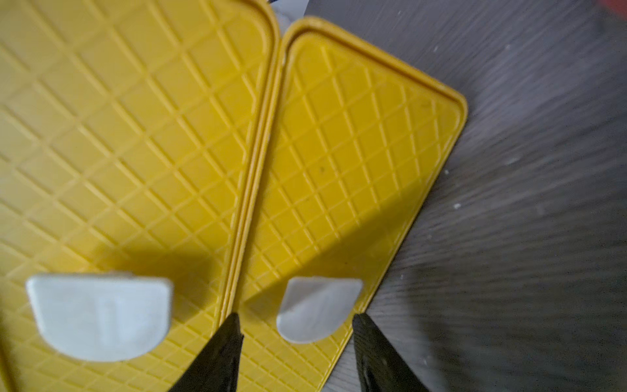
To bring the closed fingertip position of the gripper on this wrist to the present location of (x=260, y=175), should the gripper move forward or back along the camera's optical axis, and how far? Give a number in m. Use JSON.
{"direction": "back", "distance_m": 0.020}

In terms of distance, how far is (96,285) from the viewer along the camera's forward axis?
69mm

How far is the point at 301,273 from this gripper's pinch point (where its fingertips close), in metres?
0.019

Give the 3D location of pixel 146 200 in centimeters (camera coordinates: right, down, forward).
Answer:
(-5.0, 0.1, 7.1)

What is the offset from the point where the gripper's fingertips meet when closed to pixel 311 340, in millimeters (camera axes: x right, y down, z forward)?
(4, 16, 15)

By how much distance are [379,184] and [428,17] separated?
8.9 cm

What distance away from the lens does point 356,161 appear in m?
0.082

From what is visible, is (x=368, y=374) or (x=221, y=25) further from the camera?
(x=368, y=374)

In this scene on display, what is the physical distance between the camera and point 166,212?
0.074 metres

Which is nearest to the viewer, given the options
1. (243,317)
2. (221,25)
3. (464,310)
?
(221,25)

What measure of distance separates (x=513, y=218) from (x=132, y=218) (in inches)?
4.80

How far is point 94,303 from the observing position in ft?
0.231

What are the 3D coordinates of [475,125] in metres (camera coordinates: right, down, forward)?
(0.065, -0.025, 0.083)

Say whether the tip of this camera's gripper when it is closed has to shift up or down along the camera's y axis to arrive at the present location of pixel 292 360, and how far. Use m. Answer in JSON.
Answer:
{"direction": "down", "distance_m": 0.036}

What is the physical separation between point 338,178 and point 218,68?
50mm

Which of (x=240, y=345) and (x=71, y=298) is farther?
(x=240, y=345)

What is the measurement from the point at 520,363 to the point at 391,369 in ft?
0.121

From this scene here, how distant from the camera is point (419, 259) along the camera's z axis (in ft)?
0.319

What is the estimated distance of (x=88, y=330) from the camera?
0.241 ft

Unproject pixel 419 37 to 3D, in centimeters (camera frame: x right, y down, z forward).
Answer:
(6.1, -7.8, 11.4)

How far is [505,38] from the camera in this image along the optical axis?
0.253 ft

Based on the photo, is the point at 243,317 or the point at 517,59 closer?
the point at 517,59

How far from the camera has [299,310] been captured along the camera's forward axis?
3.97 inches

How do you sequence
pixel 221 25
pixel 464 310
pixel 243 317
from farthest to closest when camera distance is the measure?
pixel 243 317 > pixel 464 310 > pixel 221 25

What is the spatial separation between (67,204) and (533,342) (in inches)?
5.49

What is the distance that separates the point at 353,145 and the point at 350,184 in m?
0.014

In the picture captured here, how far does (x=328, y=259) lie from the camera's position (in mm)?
99
